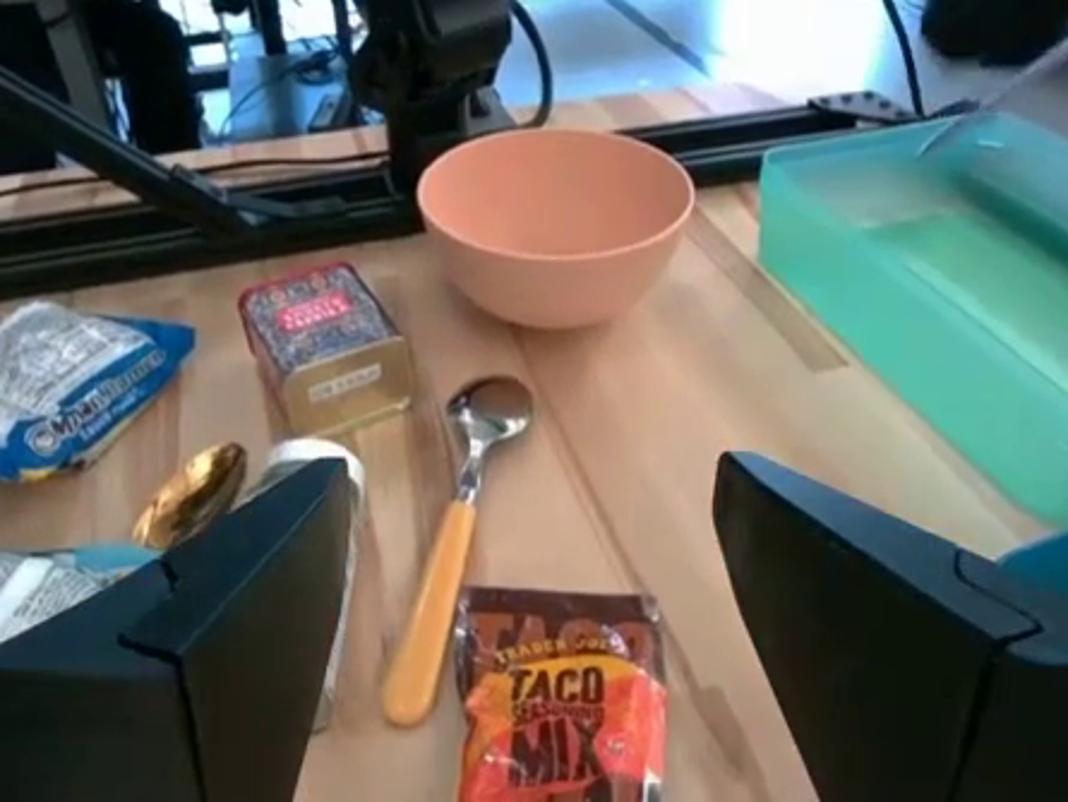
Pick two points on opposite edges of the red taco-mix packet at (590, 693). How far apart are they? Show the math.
Physical size ~ 7.3 cm
Edge pixels: (459, 693), (665, 693)
Size in pixels = 665 - 459 = 206 px
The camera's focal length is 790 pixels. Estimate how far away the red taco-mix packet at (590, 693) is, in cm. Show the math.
Distance = focal length * physical size / size in pixels = 790 * 7.3 / 206 = 28.0 cm
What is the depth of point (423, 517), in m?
0.350
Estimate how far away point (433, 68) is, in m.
0.451
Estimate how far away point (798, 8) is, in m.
3.462
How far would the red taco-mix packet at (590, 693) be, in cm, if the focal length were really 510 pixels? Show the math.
Distance = focal length * physical size / size in pixels = 510 * 7.3 / 206 = 18.1 cm
